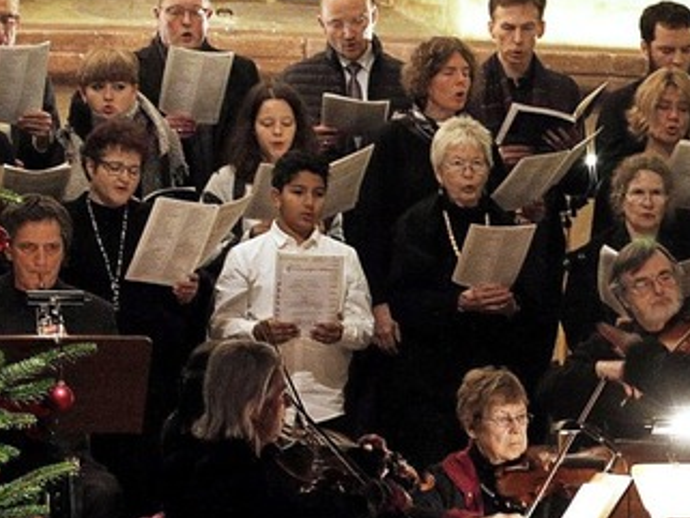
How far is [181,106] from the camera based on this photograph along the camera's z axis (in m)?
14.1

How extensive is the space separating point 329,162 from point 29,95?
0.99m

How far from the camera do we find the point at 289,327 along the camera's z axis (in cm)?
1278

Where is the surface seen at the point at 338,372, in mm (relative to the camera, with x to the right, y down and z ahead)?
(-20, 358, 13128)

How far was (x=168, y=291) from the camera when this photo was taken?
13038 millimetres

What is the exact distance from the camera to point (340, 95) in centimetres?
1476

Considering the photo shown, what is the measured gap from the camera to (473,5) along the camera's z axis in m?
18.6

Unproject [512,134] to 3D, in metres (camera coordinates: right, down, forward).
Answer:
(0.57, -0.43, 14.23)

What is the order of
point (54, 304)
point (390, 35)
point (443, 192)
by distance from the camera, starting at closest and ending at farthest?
1. point (54, 304)
2. point (443, 192)
3. point (390, 35)

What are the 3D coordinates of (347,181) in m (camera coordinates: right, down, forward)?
(0.01, -0.25, 13.48)

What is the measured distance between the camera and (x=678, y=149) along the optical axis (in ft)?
44.9

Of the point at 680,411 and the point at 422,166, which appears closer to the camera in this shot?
the point at 680,411

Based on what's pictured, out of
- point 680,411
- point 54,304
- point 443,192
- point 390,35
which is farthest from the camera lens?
point 390,35

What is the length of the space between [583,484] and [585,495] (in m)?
0.40

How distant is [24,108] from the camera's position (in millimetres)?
13465

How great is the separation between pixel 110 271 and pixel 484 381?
5.42 feet

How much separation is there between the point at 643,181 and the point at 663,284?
141cm

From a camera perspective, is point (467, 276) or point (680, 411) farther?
point (467, 276)

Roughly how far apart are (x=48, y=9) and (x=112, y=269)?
559cm

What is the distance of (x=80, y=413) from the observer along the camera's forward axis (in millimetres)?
10299

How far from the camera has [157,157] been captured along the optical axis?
45.3 feet

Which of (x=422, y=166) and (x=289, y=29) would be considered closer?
(x=422, y=166)

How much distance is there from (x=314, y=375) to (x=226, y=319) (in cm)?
34
